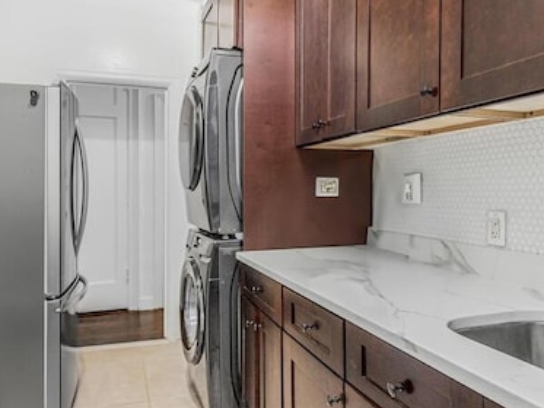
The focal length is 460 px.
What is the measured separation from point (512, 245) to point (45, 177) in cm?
192

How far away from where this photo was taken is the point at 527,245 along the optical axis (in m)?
1.47

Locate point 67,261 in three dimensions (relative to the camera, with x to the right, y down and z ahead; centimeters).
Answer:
(-101, 28, 227)

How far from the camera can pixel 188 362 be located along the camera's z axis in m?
2.57

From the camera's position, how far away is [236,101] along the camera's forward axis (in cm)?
214

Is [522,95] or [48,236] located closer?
[522,95]

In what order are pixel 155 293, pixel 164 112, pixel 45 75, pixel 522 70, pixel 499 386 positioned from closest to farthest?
pixel 499 386 < pixel 522 70 < pixel 45 75 < pixel 164 112 < pixel 155 293

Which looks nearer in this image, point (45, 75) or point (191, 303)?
point (191, 303)

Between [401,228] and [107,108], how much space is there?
10.3 feet

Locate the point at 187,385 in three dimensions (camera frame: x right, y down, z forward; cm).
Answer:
(-51, 108, 277)

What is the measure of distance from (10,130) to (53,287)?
750 mm

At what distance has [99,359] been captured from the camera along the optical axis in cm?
321

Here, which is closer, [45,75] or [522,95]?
[522,95]

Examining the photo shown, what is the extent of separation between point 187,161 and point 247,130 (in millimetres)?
470

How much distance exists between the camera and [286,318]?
1609 mm

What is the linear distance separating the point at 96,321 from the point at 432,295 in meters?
3.51

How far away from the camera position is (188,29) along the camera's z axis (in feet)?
11.6

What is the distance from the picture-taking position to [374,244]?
7.56 feet

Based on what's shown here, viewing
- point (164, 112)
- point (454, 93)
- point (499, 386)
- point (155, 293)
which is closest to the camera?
point (499, 386)

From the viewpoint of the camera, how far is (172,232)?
352 cm

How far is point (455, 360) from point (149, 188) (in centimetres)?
381

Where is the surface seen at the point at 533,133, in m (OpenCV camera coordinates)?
(0.81, -0.22, 1.45)

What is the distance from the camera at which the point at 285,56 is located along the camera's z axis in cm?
220
